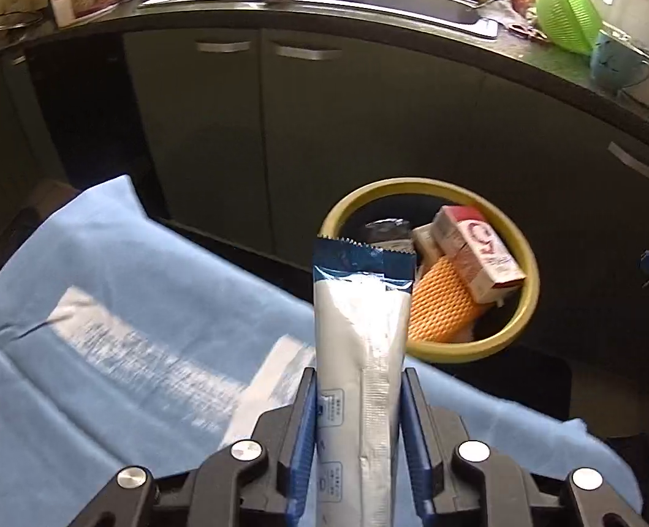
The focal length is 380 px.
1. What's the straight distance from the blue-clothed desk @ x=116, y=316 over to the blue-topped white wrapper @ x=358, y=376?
About 0.22 m
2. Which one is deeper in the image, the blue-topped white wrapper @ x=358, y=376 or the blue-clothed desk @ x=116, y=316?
The blue-clothed desk
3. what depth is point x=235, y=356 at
About 0.24 m
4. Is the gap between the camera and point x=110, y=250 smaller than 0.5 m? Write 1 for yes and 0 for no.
1
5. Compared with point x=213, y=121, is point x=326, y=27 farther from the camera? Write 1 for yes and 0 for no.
0
